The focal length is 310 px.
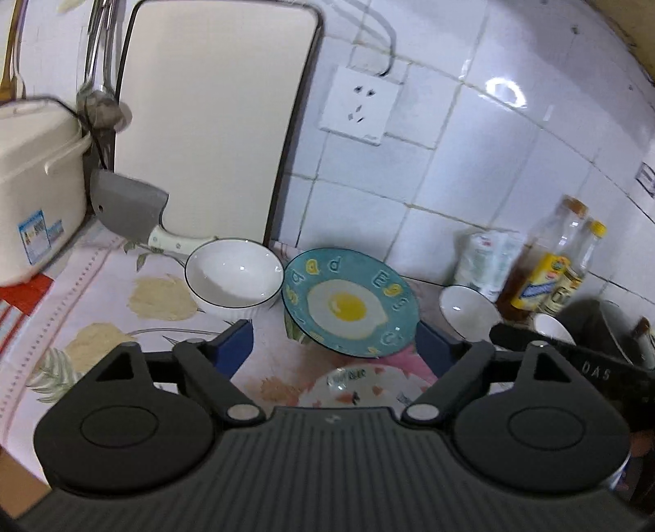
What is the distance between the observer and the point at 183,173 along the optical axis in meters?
0.381

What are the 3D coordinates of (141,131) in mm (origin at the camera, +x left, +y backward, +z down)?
(267, -348, -171)

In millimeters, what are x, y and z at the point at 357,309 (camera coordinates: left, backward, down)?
(-37, -420, 79)

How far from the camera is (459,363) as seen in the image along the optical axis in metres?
0.081

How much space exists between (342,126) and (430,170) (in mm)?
142

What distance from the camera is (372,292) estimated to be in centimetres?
46.0

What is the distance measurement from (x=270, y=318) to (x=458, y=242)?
33.1 cm

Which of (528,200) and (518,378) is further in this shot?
(528,200)

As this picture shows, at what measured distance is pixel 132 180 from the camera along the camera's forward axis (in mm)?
377

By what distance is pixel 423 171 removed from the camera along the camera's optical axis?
16.61 inches

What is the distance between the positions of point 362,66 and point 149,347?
16.67 inches

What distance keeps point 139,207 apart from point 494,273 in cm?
58.2

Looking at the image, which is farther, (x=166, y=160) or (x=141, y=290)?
(x=166, y=160)

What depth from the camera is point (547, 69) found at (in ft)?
0.990

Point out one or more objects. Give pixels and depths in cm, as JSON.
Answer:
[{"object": "patterned plate", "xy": [352, 385], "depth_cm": 30.0}, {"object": "cutting board", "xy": [213, 123], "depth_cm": 35.0}, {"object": "white bowl", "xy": [234, 272], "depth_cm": 38.3}, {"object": "teal egg plate", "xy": [350, 305], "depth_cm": 42.4}, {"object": "flowered cloth", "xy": [102, 287], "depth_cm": 31.9}]

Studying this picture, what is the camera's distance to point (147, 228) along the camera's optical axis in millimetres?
398

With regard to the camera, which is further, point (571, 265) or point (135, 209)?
point (571, 265)

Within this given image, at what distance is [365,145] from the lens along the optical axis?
403 mm
